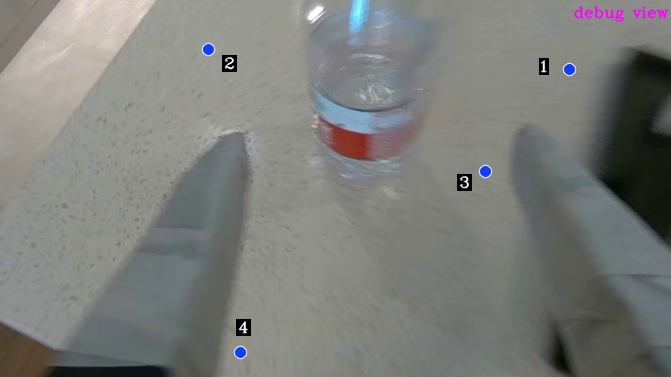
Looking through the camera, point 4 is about 31 cm away.
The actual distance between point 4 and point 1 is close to 32 cm.
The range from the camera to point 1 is 39 cm.
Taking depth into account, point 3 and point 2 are 23 cm apart.
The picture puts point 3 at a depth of 35 cm.
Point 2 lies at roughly 40 cm from the camera.
